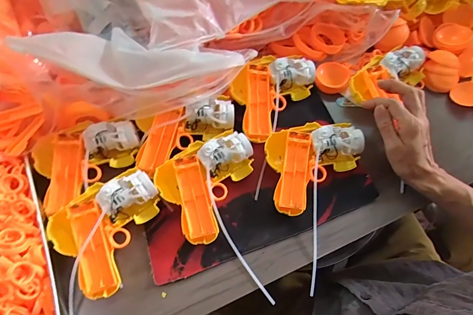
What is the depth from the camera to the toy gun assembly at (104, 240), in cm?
38.2
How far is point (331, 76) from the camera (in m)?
0.495
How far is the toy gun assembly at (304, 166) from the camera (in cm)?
42.5
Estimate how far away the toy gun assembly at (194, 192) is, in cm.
40.9
